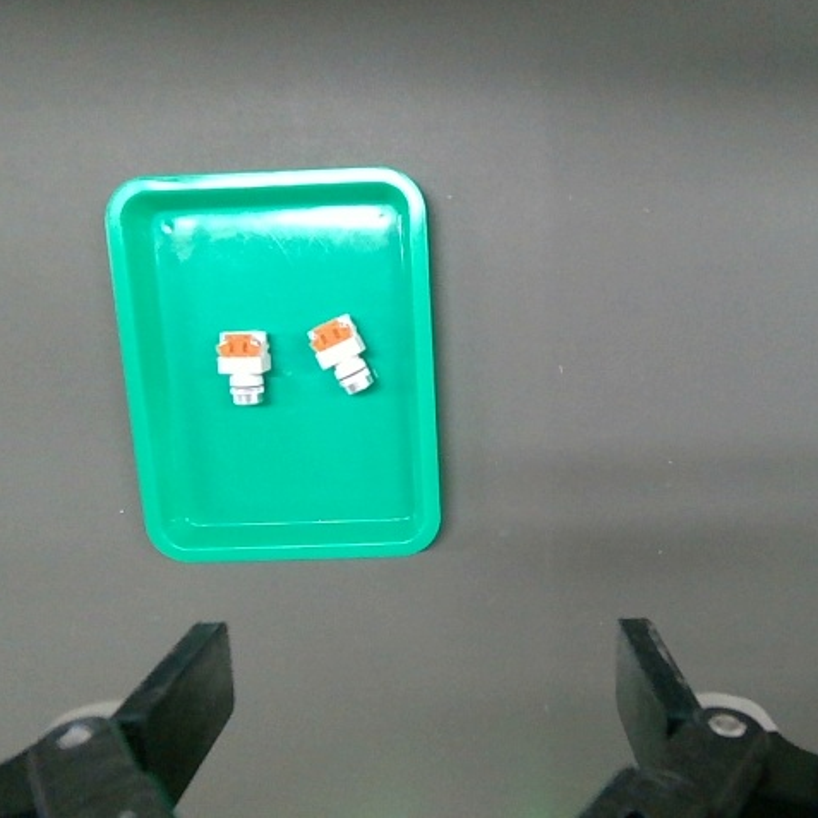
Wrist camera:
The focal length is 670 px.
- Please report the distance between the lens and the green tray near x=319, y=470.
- approx. 608 mm
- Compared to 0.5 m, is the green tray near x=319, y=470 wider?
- nope
